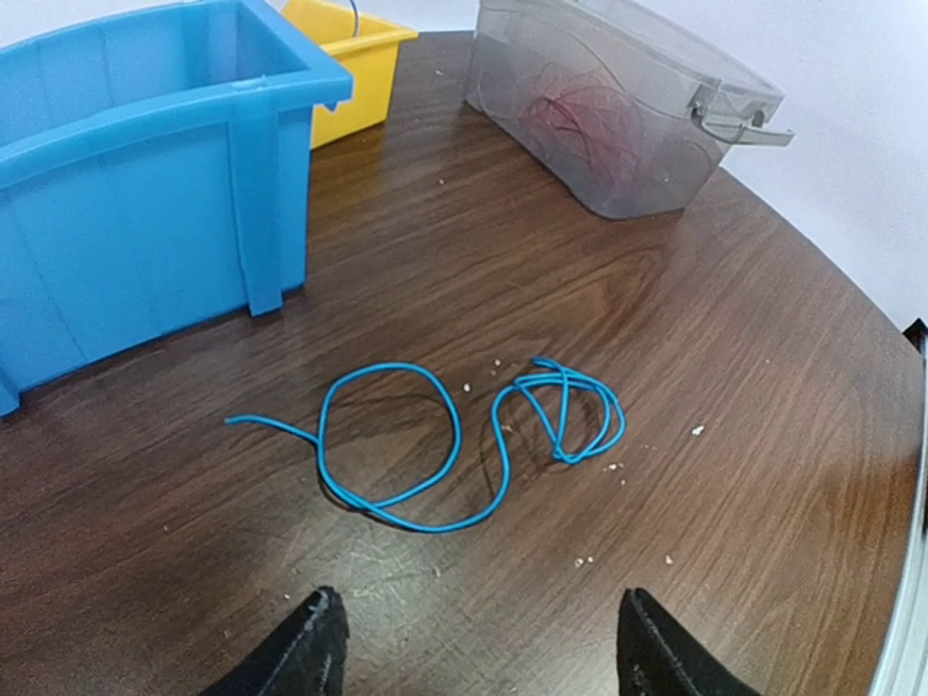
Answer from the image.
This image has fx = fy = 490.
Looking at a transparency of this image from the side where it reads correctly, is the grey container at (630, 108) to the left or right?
right

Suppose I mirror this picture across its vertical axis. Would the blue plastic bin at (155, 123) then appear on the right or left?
right

